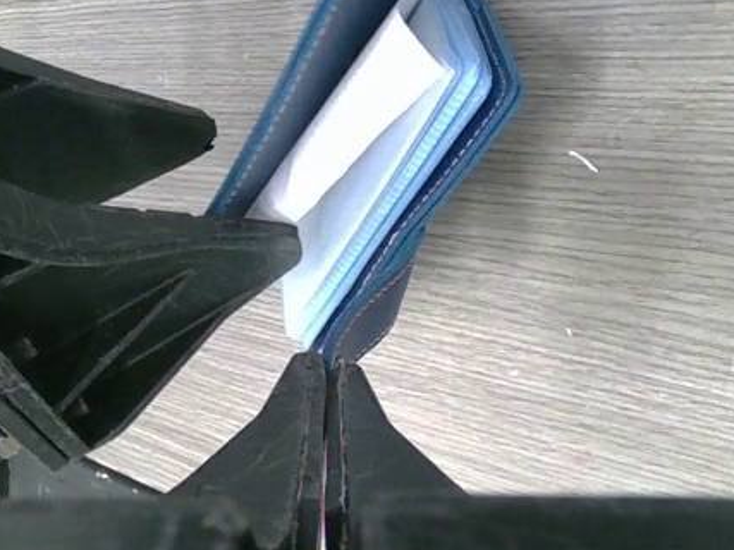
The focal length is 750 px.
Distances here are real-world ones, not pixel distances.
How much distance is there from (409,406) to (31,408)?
0.142 metres

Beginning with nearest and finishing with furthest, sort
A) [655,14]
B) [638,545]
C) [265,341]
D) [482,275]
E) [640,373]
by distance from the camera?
[638,545] < [655,14] < [640,373] < [482,275] < [265,341]

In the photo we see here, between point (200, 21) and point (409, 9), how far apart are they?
0.133m

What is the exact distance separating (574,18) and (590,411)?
0.379ft

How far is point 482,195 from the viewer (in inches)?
9.18

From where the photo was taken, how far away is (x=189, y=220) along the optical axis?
17.6cm

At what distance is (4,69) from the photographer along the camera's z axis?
0.599 feet

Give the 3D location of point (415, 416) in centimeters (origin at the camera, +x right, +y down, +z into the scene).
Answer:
(1.7, 5.1, 26.6)

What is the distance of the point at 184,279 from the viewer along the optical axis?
0.596ft

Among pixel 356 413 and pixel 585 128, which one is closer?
pixel 356 413

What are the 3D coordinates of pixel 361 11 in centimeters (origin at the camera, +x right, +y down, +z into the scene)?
(-0.1, -5.9, 16.6)

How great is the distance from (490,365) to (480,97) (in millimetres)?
105

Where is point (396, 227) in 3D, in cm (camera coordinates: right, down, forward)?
(0.7, -1.2, 18.4)

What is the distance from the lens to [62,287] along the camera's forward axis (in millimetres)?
157

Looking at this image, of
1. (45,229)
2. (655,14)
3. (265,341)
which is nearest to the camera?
(45,229)

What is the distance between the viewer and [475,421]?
25.3 cm

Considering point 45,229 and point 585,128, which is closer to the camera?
point 45,229

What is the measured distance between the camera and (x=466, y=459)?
0.848 feet

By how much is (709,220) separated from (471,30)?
8.2 centimetres

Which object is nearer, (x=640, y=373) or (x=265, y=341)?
(x=640, y=373)

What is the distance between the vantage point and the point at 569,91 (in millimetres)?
212

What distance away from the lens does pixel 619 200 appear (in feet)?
0.692

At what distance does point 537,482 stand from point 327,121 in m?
0.141
